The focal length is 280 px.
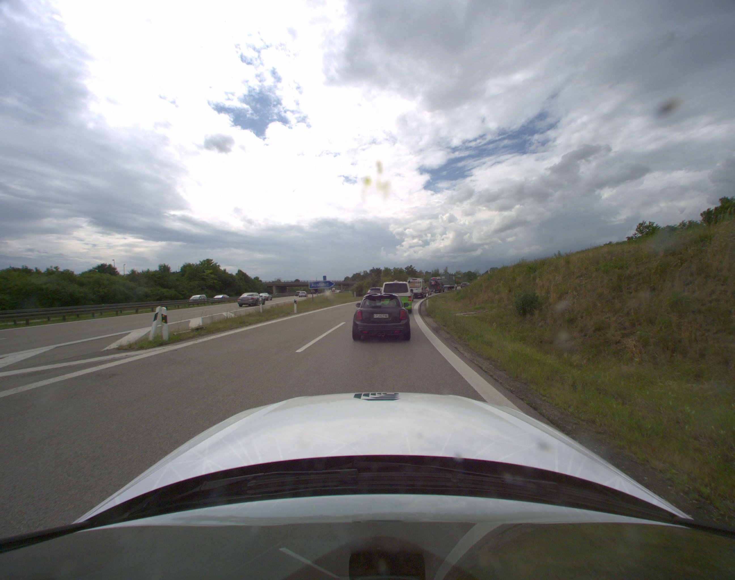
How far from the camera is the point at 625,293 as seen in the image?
8.15 meters

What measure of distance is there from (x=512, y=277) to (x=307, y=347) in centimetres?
1558

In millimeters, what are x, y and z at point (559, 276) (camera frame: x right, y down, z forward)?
(8973, -569, 13186)

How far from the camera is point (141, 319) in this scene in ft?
56.3

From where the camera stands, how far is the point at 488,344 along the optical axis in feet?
24.5

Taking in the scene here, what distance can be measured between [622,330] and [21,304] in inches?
2047

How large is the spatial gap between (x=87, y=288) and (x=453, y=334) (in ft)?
188

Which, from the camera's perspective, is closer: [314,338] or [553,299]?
[314,338]

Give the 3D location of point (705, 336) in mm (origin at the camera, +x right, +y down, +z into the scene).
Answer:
(6669, 956, 5511)

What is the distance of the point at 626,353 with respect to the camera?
6396 millimetres

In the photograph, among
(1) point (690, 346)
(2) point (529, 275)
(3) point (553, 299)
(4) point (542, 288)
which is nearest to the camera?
(1) point (690, 346)

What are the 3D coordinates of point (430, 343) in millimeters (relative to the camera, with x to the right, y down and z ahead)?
(1609, 1513, 7686)

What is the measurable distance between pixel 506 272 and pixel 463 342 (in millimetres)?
16242

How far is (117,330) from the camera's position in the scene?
38.4 feet

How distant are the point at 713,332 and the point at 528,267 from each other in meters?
12.2

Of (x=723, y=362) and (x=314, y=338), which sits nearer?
(x=723, y=362)

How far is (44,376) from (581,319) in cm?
1346

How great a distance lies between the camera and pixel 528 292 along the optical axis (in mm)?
12313

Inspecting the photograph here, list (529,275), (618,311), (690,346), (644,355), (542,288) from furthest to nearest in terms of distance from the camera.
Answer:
1. (529,275)
2. (542,288)
3. (618,311)
4. (644,355)
5. (690,346)

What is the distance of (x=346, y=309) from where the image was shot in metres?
20.5

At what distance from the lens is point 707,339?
5333mm

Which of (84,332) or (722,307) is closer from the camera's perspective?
(722,307)

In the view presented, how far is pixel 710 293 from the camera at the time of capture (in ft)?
20.9
